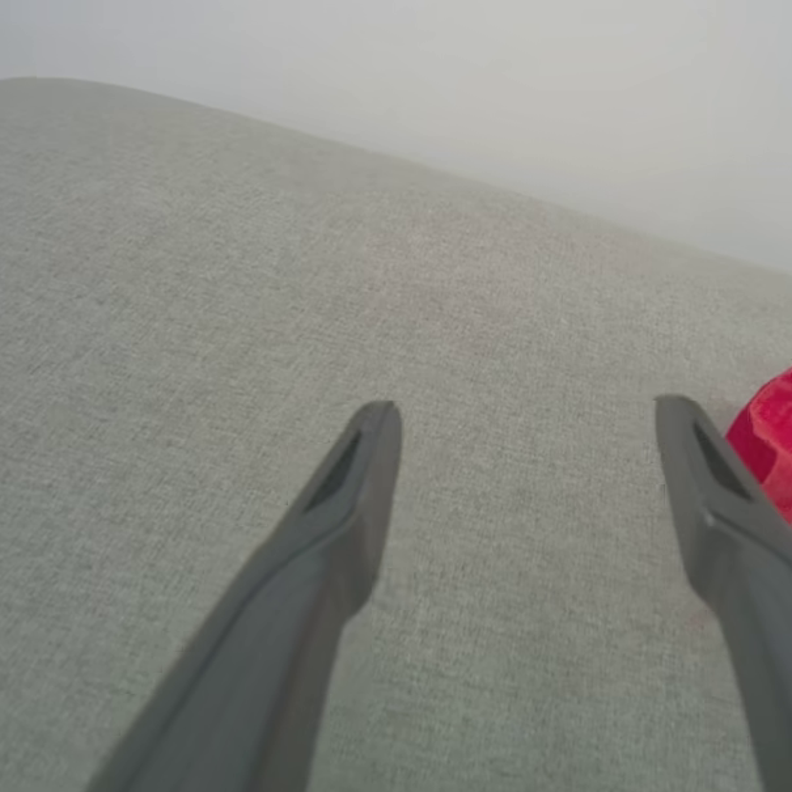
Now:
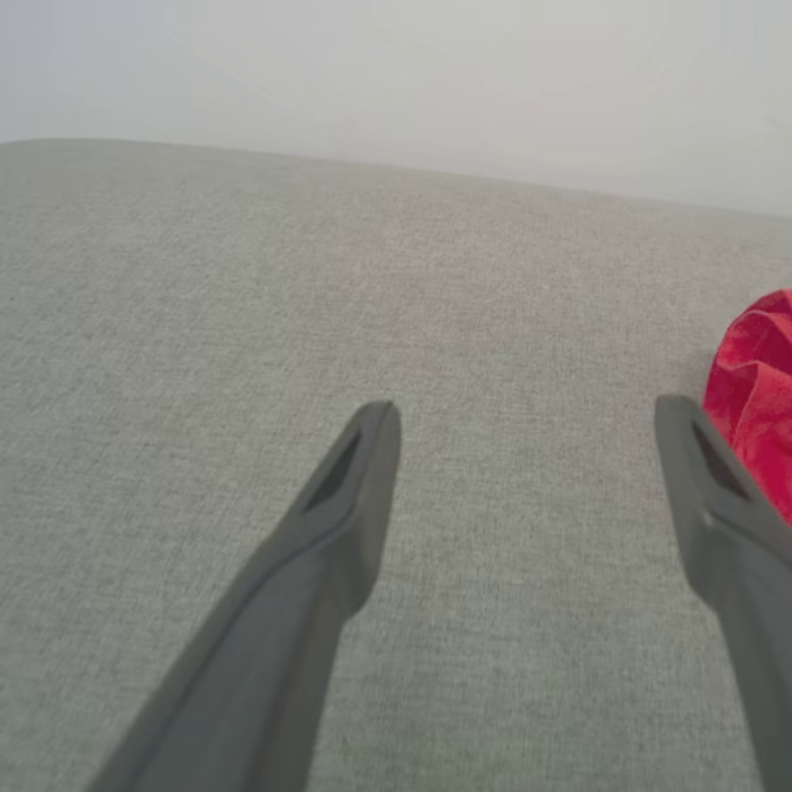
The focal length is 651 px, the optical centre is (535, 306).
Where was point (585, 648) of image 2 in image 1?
[559, 710]
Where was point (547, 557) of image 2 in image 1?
[532, 607]
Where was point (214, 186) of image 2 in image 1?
[244, 162]
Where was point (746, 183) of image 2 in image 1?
[767, 237]
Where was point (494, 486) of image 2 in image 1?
[487, 524]
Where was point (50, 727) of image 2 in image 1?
[8, 712]
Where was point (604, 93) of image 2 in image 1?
[641, 126]
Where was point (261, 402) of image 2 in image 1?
[264, 399]
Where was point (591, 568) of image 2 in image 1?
[574, 626]
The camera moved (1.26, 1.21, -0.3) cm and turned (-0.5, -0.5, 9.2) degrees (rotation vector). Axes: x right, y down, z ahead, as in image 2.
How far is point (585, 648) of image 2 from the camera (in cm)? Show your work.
In image 1: (559, 710)
Lens distortion: small
Without the rotation = (559, 710) rotated by (0.5, 0.5, -9.2) degrees = (628, 693)
Shift in y = 693 - 648 = 45 px
Pixels from centre = 693 - 306 = 387 px
Depth = (focal length * move down - pixels from centre * move ahead) / shift = (651 * 1.21 - 387 * (-0.3)) / 45 = (787.71 - (-116.1)) / 45 = 903.81 / 45 = 20.1 cm
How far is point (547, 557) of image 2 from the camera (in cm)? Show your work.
In image 1: (532, 607)
Lens distortion: small
Without the rotation = (532, 607) rotated by (0.5, 0.5, -9.2) degrees = (585, 596)
Shift in y = 596 - 557 = 39 px
Pixels from centre = 596 - 306 = 290 px
Depth = (focal length * move down - pixels from centre * move ahead) / shift = (651 * 1.21 - 290 * (-0.3)) / 39 = (787.71 - (-87)) / 39 = 874.71 / 39 = 22.4 cm
